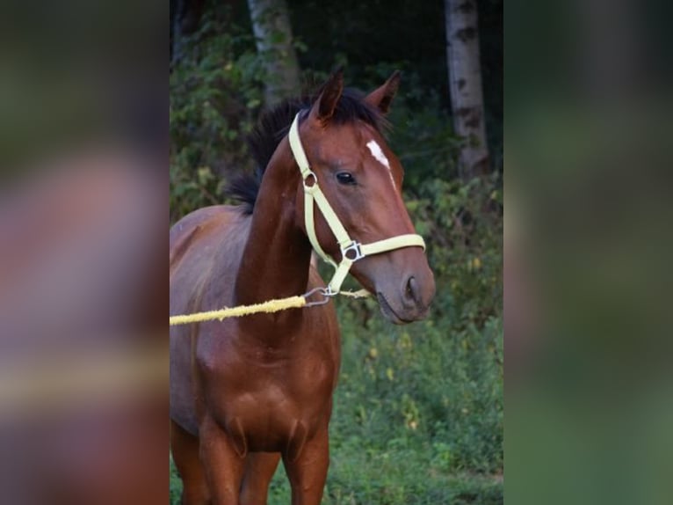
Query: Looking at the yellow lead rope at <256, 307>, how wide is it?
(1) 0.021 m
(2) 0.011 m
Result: (1)
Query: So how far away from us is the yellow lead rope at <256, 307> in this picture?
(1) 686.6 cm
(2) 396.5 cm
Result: (2)
